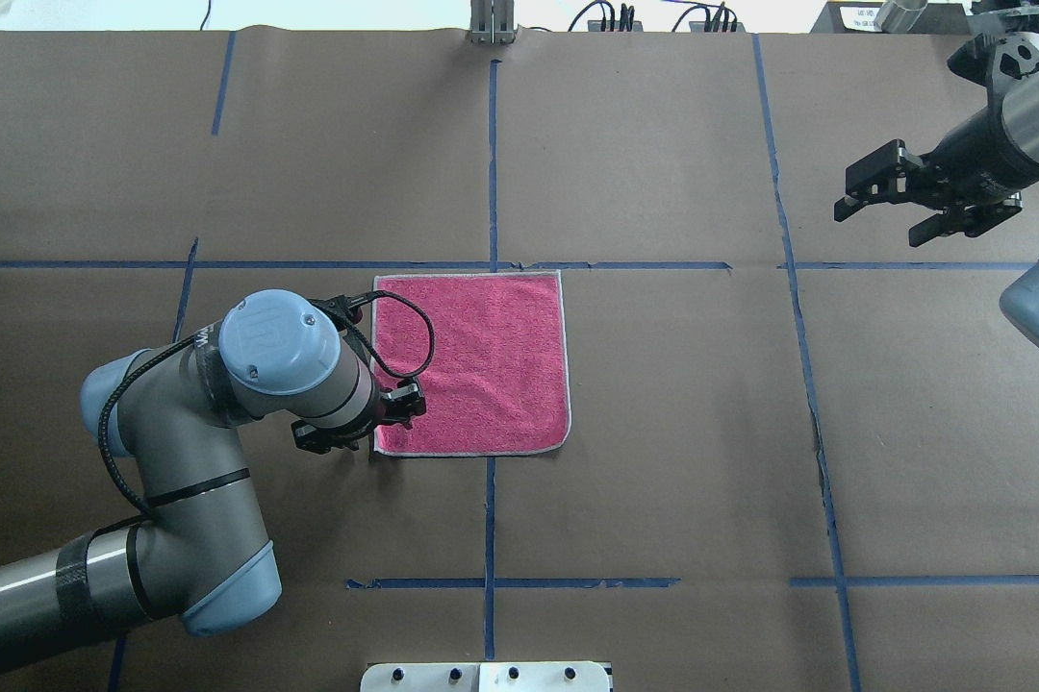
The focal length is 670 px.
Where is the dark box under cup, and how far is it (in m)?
(882, 16), 1.090 m
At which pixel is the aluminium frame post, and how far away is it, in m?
(492, 22), 0.992 m
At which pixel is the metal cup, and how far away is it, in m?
(894, 16), 1.079 m
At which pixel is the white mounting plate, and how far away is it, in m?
(545, 677), 0.710 m
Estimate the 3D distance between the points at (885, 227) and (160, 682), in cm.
105.1
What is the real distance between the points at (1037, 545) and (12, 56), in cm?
153.9
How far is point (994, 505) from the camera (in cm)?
79.2
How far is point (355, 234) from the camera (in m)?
0.911
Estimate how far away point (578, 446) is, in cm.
81.3
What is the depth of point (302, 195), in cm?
93.4
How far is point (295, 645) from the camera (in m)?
0.732
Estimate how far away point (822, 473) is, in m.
0.799
